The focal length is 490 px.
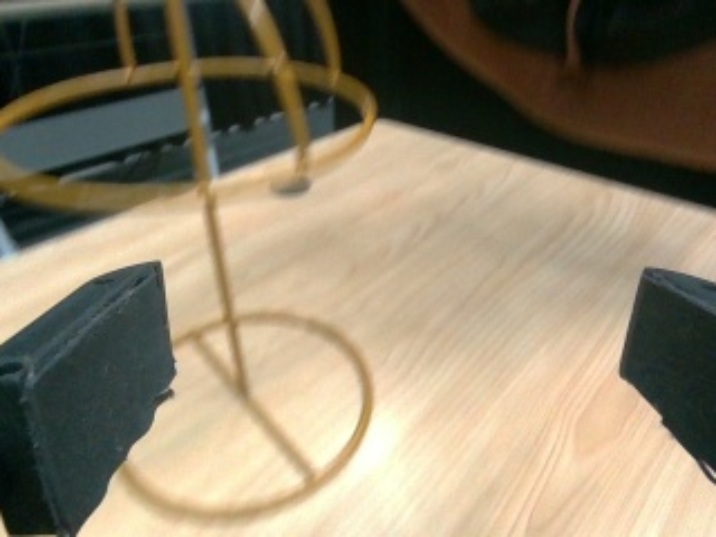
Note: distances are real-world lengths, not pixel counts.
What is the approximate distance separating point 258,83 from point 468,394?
7.976 feet

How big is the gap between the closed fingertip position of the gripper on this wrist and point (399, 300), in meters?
0.277

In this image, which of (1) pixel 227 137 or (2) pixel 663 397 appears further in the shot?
(1) pixel 227 137

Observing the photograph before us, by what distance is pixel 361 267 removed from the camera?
430 mm

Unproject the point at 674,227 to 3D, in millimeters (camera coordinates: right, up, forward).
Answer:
(310, 41, 478)

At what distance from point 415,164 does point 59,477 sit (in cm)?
58.7

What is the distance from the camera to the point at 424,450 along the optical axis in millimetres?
276

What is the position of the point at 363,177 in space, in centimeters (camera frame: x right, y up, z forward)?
(0.6, 10.9, 58.5)

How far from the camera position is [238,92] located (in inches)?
93.95

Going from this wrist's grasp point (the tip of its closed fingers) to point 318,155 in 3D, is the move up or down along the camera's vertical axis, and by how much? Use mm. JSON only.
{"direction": "up", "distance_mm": 155}

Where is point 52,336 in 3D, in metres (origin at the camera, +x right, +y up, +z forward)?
(-0.042, -0.009, 0.065)

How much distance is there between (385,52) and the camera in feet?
4.993

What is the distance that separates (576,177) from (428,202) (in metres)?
0.189

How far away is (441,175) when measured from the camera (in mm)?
585

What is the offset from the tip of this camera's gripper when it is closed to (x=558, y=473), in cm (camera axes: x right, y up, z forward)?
(10.0, -10.3, 14.9)

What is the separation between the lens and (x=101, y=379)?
0.233ft

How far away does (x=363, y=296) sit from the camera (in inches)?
15.56

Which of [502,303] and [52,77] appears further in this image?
[52,77]

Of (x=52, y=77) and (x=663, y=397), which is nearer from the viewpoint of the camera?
(x=663, y=397)

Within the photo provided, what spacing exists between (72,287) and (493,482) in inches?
14.36

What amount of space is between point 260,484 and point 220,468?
0.026 m

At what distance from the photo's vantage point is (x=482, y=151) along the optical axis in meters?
0.649

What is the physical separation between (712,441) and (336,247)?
392 millimetres

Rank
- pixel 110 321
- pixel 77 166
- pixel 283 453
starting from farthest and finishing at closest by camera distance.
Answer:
pixel 77 166
pixel 283 453
pixel 110 321

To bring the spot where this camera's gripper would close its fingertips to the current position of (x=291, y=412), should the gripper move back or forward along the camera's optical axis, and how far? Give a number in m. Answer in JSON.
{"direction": "forward", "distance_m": 0.184}

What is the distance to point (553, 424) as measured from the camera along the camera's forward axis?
0.289m

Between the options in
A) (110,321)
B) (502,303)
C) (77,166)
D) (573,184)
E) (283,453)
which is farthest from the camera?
(77,166)
